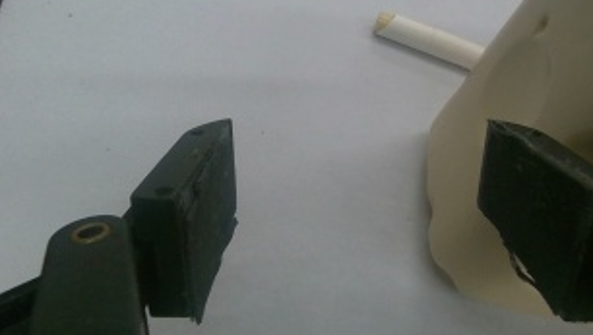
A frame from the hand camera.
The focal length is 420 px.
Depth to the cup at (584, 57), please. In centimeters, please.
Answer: Roughly 9.0 centimeters.
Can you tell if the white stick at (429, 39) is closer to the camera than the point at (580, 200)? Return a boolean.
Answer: False
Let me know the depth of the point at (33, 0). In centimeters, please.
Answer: Its depth is about 18.5 centimeters.
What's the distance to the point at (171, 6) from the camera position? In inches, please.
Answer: Maybe 7.8 inches.
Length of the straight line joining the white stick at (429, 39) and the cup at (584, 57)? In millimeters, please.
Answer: 121 millimeters
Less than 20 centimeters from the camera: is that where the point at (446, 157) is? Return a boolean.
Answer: True
